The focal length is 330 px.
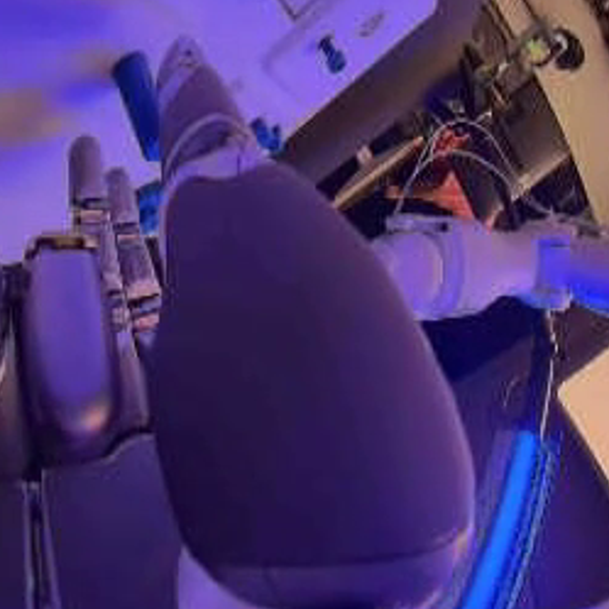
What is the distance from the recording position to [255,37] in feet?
0.551

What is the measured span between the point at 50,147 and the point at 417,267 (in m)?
0.393

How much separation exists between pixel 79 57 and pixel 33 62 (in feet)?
0.070

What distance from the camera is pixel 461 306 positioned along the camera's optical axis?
433mm

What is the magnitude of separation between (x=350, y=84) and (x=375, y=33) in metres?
0.081

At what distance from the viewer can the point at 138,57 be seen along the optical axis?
11.2 centimetres

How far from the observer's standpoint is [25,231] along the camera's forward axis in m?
0.174

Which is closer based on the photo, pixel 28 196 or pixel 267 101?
pixel 28 196

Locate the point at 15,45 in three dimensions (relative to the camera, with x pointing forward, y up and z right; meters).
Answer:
(0.071, 0.074, -0.101)

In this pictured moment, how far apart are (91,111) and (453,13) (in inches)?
16.39

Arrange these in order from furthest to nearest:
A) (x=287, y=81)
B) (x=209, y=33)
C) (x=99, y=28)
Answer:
(x=287, y=81), (x=209, y=33), (x=99, y=28)

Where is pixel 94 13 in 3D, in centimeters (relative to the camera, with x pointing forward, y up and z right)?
(8.7, 8.9, -7.6)

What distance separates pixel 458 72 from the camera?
0.601 meters

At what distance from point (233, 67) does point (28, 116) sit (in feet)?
0.409

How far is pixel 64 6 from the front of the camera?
75mm

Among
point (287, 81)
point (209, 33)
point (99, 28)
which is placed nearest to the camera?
point (99, 28)

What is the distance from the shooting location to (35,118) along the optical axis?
106mm

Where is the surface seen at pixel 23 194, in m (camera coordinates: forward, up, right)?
(0.142, 0.048, -0.165)

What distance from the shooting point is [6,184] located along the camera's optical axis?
4.90 inches

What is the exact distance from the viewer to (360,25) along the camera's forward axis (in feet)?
0.728

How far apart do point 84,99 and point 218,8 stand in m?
0.077
